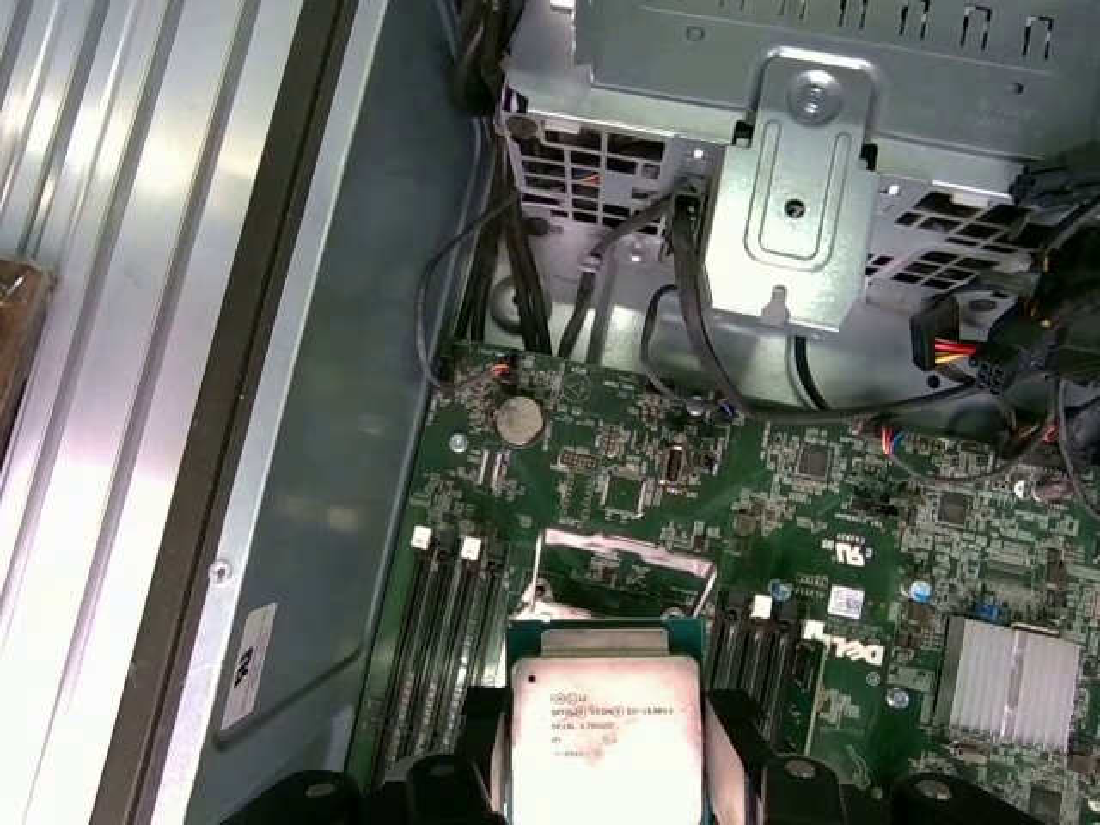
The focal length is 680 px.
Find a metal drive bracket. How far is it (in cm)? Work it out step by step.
Pixel: (793, 198)
Opposite edges: (774, 323), (814, 62)
Size in the image = sqrt((814 - 774)^2 + (323 - 62)^2) = 264 px
True size: about 8.5 cm
Depth = focal length * true size / size in the image = 680 * 8.5 / 264 = 21.9 cm
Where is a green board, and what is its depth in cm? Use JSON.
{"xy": [803, 511], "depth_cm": 27.8}
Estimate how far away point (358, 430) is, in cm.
22.0
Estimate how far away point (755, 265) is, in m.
0.206
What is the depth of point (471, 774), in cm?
10.6
